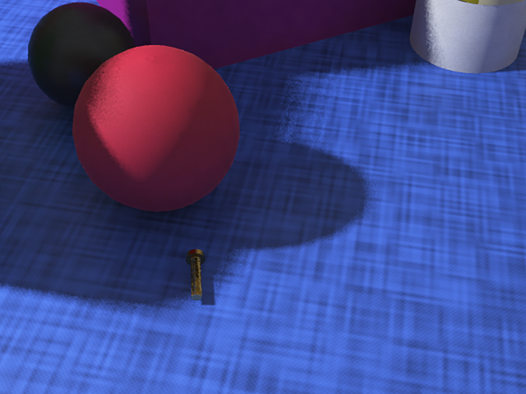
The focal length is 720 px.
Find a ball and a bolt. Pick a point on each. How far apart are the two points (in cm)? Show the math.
Ball: at (155, 128), depth ≈ 25.9 cm
Bolt: at (196, 272), depth ≈ 27.4 cm
Offset in the image plane ≈ 5.5 cm
Depth offset = 27.4 - 25.9 = 1.5 cm
Distance = √(offset in the image plane² + depth offset²) = √(5.5² + 1.5²) = 5.7 cm
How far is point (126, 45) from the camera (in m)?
0.333
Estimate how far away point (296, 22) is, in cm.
38.9
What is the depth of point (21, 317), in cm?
26.4
